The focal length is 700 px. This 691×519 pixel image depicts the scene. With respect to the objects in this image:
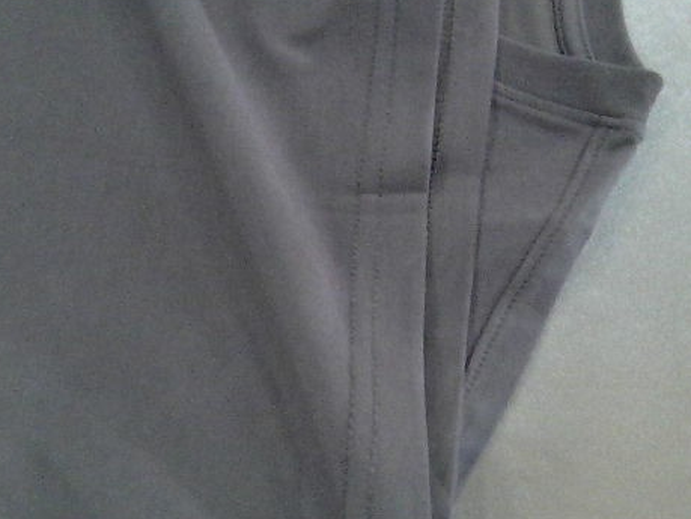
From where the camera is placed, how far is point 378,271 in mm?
200

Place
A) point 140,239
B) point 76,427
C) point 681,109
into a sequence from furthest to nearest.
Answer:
1. point 681,109
2. point 140,239
3. point 76,427

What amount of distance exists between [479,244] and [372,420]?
63mm

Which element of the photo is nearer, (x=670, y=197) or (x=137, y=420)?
(x=137, y=420)

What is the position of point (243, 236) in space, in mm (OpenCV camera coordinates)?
(-30, -6, 202)

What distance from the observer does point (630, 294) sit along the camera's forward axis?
20.5cm

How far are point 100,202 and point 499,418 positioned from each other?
131 mm

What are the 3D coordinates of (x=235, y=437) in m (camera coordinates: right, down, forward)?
(-0.030, 0.048, 0.185)

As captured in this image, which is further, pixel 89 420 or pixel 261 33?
pixel 261 33

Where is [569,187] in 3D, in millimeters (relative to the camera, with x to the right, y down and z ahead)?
(69, -22, 214)

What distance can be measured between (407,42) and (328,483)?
0.459 ft

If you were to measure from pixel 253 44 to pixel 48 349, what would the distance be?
0.113 meters

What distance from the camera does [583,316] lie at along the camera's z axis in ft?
0.660

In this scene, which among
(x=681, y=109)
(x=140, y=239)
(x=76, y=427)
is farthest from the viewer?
(x=681, y=109)

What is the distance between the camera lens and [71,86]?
0.215m

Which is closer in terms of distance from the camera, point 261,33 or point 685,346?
point 685,346

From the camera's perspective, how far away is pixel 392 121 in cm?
21.9

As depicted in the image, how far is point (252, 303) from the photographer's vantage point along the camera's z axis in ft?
0.650

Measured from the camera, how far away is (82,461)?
18.1 cm

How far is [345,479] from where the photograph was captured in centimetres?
17.4

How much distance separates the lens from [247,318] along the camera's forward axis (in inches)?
7.76

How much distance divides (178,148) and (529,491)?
0.141 meters

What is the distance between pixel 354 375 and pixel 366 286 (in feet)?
0.088
